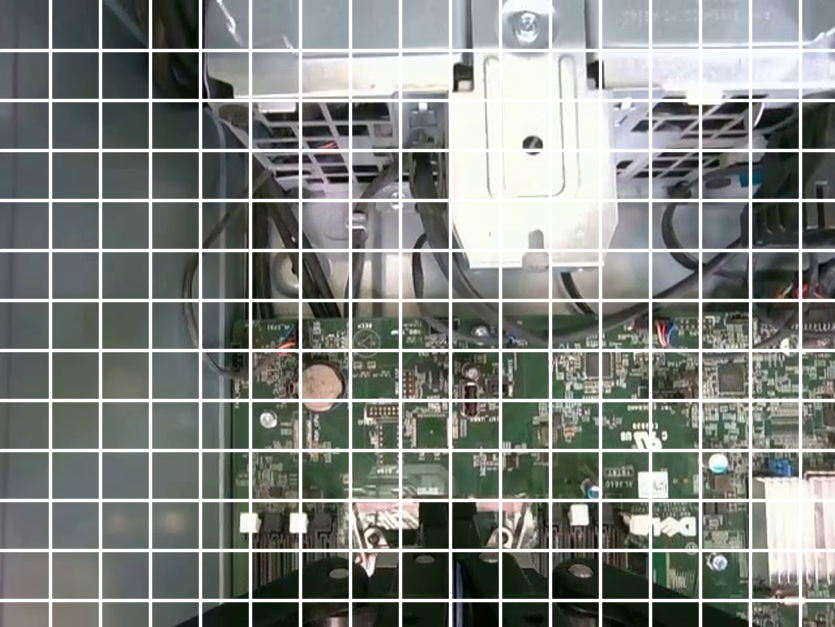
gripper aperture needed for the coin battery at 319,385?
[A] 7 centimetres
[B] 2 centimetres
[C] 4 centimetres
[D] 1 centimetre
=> B
